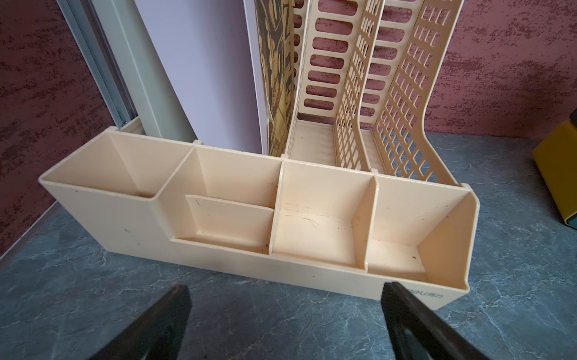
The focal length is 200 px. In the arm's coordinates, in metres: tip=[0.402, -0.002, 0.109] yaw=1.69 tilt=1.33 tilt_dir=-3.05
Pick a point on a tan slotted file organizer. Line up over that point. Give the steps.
Tan slotted file organizer: pixel (291, 219)
Going straight down, the gripper lands at: (273, 348)
Error right in the image ~ 0.013 m
Error up in the image ~ 0.094 m
Image right, in the arm's axes = (cos(yaw), sin(yaw)) = (cos(1.69), sin(1.69)) = (-0.119, 0.993)
Image up, in the arm's axes = (-sin(yaw), cos(yaw)) = (-0.993, -0.119)
Move = error right * image right + error up * image up = 0.013 * (-0.119, 0.993) + 0.094 * (-0.993, -0.119) = (-0.095, 0.002) m
Target = tip + move = (0.402, -0.002) + (-0.095, 0.002) = (0.307, 0.000) m
Distance to move = sqrt((-0.095)**2 + 0.002**2) = 0.095 m
Lined up to begin with (within 0.02 m)? 0.095 >= 0.02, so no
